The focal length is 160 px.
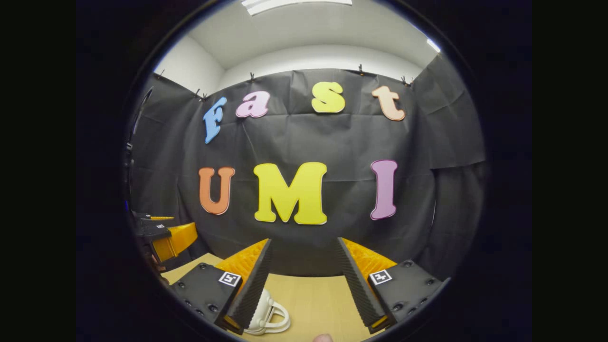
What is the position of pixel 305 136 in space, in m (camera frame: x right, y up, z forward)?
(0.000, 0.224, 0.762)

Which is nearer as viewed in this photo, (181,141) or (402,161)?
(402,161)

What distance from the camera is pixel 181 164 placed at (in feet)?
2.964

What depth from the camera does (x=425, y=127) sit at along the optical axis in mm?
753

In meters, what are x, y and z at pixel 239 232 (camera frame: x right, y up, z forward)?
(-0.373, -0.374, 0.728)

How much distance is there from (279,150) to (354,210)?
1.649 ft

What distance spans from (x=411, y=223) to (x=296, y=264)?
67.9 centimetres

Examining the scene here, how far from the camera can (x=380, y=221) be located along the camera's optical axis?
2.140 feet

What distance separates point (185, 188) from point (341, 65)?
5.792 feet

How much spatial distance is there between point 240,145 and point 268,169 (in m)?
0.280

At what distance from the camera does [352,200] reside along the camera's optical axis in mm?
673

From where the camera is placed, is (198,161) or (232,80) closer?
(198,161)

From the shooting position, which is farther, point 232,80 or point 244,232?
point 232,80

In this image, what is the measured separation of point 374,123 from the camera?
749 millimetres

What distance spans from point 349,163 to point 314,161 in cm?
17.2

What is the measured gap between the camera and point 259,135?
2.607 feet

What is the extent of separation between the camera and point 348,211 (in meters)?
0.667

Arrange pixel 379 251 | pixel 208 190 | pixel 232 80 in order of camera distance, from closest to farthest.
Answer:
pixel 379 251, pixel 208 190, pixel 232 80

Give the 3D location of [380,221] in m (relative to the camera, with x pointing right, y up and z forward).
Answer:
(0.378, -0.271, 0.652)

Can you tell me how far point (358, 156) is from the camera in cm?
71.9

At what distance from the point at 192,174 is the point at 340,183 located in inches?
39.93

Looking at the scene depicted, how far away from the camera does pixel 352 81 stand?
815 millimetres

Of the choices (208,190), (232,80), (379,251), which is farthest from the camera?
(232,80)
